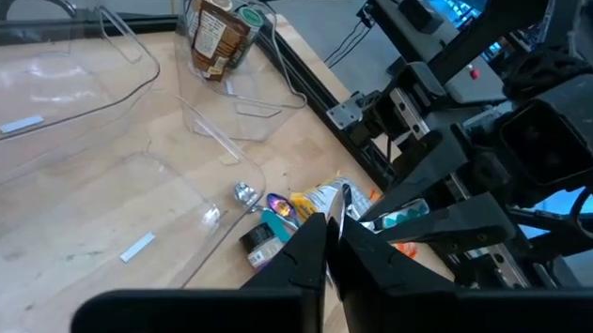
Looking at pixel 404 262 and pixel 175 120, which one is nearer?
pixel 404 262

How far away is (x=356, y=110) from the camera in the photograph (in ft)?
2.350

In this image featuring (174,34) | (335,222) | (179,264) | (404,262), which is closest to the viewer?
(404,262)

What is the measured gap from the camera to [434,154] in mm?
188

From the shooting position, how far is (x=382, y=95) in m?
0.244

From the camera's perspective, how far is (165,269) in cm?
34.2

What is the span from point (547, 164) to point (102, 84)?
497 mm

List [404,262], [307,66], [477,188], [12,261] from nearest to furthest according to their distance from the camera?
1. [404,262]
2. [477,188]
3. [12,261]
4. [307,66]

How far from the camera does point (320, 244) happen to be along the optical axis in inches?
3.11

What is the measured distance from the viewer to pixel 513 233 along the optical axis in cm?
16.7

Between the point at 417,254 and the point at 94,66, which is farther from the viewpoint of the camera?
the point at 417,254

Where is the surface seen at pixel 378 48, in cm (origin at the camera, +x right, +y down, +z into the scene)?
(91.8, -132.9, 341.5)

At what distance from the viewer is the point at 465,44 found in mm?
475

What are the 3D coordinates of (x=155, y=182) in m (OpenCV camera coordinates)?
(-0.181, 0.021, 0.390)

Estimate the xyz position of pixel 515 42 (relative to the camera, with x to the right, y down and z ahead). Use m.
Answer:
(1.868, -1.058, 2.572)

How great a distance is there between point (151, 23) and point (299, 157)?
1.115 feet

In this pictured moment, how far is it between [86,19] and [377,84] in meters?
2.773

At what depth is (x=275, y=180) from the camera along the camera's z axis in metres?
0.503

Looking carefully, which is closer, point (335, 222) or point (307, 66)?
point (335, 222)

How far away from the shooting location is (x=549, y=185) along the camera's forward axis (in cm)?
17.9

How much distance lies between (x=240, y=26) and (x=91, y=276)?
38.1 centimetres

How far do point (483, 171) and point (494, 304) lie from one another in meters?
0.190

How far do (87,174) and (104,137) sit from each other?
5.8cm
